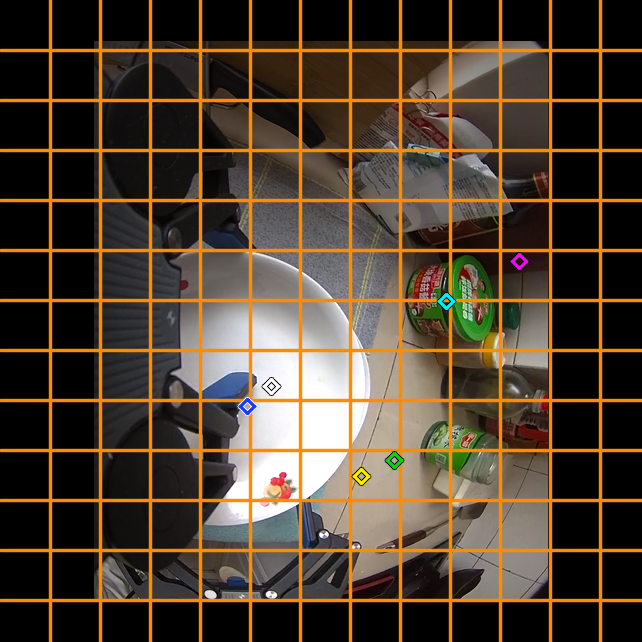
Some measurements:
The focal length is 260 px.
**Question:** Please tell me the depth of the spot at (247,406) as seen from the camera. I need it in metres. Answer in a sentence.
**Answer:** The depth of the spot at (247,406) is 0.156 meters.

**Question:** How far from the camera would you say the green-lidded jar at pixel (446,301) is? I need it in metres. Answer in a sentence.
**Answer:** The estimated depth of the green-lidded jar at pixel (446,301) from the camera is 0.261 meters.

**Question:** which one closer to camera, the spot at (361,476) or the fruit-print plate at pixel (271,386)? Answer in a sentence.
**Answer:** Out of the spot at (361,476) and the fruit-print plate at pixel (271,386), closest to the camera is the fruit-print plate at pixel (271,386).

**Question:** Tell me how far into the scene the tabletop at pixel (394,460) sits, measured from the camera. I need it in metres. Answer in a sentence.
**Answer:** The depth of the tabletop at pixel (394,460) is 0.320 meters.

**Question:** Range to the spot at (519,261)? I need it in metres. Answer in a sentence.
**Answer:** Relative to the camera, the spot at (519,261) sits at a depth of 0.264 meters.

